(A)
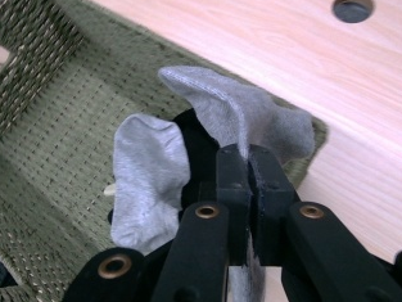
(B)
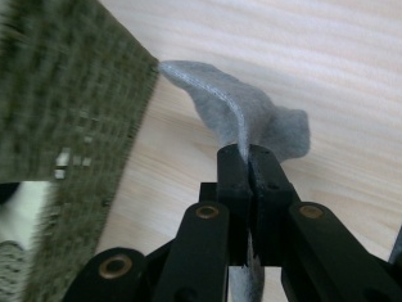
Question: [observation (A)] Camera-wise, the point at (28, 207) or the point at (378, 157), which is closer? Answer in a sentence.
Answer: Of the point at (28, 207) and the point at (378, 157), the camera is closer to the point at (378, 157).

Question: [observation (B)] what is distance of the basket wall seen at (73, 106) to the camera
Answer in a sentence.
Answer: The basket wall seen at (73, 106) is at a depth of 14.0 cm.

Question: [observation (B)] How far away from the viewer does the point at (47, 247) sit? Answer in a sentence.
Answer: The point at (47, 247) has a depth from the camera of 15.6 cm.

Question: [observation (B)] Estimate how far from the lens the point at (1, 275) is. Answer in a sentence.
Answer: Seen from the camera, the point at (1, 275) lies at a depth of 23.0 cm.

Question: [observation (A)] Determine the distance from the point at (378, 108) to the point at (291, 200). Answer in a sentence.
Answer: A straight line from the point at (378, 108) to the point at (291, 200) would be 28.4 cm long.

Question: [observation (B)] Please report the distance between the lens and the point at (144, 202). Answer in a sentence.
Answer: Relative to the camera, the point at (144, 202) sits at a depth of 20.9 cm.

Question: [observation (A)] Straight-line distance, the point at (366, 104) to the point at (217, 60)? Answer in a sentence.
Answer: The vector from the point at (366, 104) to the point at (217, 60) has a length of 18.7 cm.

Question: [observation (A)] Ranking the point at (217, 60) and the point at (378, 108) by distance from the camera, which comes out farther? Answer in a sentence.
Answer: For the point at (217, 60) versus the point at (378, 108), the deeper object is the point at (217, 60).

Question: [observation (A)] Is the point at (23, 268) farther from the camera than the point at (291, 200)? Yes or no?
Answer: yes

